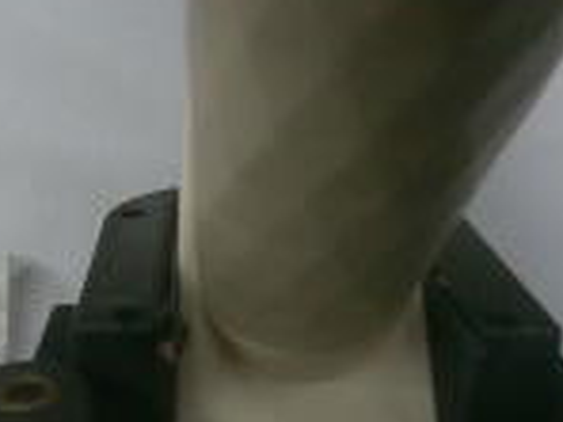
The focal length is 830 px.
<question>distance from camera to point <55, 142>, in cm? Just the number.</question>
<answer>19.8</answer>
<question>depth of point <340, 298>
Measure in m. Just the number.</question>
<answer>0.073</answer>
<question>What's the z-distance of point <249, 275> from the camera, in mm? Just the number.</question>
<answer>72</answer>
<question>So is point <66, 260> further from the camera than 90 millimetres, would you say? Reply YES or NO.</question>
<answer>YES.</answer>
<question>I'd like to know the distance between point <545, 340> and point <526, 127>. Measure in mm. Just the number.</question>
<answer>138</answer>
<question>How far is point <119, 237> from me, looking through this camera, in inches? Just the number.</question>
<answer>3.8</answer>
